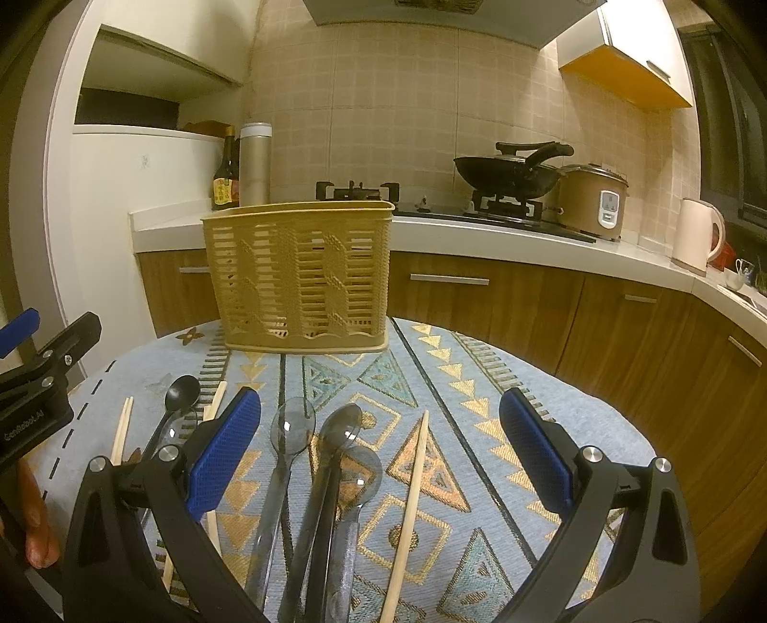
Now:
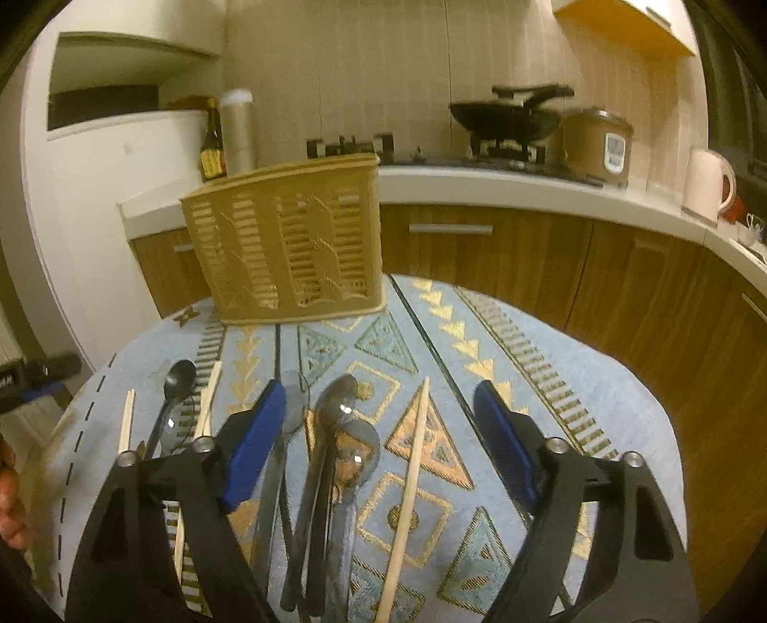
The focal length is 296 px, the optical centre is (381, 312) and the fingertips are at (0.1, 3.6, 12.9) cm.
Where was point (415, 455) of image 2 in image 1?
[415, 480]
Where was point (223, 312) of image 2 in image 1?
[229, 336]
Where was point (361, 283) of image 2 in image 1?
[366, 322]
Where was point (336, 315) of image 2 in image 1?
[340, 350]
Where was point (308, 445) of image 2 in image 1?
[311, 467]
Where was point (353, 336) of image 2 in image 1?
[355, 370]
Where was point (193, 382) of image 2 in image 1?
[196, 398]
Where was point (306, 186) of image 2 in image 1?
[324, 224]
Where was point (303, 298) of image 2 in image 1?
[310, 331]
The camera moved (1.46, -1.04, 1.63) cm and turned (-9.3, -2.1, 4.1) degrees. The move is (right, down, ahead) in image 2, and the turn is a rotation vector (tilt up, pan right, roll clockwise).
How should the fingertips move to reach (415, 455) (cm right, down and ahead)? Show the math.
Same point in image 1: (415, 480)
Lens distortion: too large to triangulate
Depth ≈ 17.1 cm
Right of the camera ≈ 2.1 cm
Down from the camera ≈ 9.1 cm
Offset = (right, down, depth) - fingertips = (2.1, 9.1, 17.1) - (0.1, 3.6, 12.9) = (2.0, 5.5, 4.2) cm
Between the fingers? no
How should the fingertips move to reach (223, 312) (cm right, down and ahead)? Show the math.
Same point in image 1: (229, 336)
Lens distortion: too large to triangulate
Depth ≈ 29.0 cm
Right of the camera ≈ -17.3 cm
Down from the camera ≈ 0.0 cm
Offset = (right, down, depth) - fingertips = (-17.3, 0.0, 29.0) - (0.1, 3.6, 12.9) = (-17.4, -3.6, 16.1) cm
Between the fingers? no
